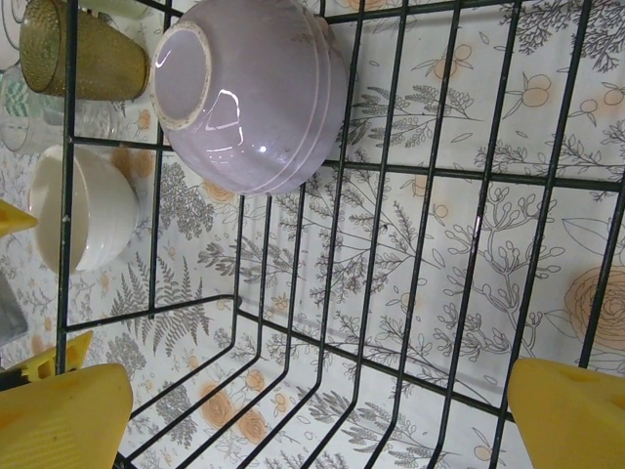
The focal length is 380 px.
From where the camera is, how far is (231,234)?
0.300 metres

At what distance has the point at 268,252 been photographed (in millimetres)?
281

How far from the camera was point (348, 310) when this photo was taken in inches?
9.69

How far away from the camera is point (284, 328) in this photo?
250 millimetres

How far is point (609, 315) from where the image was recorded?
0.560 ft

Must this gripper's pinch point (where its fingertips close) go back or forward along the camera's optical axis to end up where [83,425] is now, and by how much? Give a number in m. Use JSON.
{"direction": "back", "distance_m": 0.017}

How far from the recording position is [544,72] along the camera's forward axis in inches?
7.04

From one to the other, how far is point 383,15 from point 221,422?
32.5 centimetres

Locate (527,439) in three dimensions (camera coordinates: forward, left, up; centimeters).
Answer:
(8.8, -5.0, -4.8)

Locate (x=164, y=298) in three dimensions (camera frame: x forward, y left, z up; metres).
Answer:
(0.354, 0.140, -0.060)

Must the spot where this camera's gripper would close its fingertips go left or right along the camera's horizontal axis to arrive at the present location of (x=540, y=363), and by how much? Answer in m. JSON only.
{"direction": "right", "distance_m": 0.049}

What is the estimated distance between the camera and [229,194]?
0.299 meters

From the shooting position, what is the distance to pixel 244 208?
0.953 ft

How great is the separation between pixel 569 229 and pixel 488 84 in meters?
0.081

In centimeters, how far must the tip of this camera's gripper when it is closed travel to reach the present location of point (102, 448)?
5.0

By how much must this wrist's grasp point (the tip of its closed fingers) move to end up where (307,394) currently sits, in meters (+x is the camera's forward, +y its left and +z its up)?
(0.175, 0.007, -0.077)

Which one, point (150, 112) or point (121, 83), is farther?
point (150, 112)

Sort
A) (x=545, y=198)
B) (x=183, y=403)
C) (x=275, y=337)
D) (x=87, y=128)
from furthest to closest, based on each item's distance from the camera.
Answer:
(x=87, y=128), (x=183, y=403), (x=275, y=337), (x=545, y=198)

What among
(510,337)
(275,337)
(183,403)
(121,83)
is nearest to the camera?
(510,337)

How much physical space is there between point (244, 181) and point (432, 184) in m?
0.102

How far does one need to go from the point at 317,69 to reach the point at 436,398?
0.189 metres

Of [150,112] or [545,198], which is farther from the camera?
[150,112]

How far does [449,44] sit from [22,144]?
364 mm

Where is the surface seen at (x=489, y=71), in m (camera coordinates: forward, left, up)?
(0.192, -0.088, 0.082)

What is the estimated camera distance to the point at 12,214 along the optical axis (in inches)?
11.19

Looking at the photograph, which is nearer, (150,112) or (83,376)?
(83,376)

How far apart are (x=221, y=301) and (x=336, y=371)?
0.114 meters
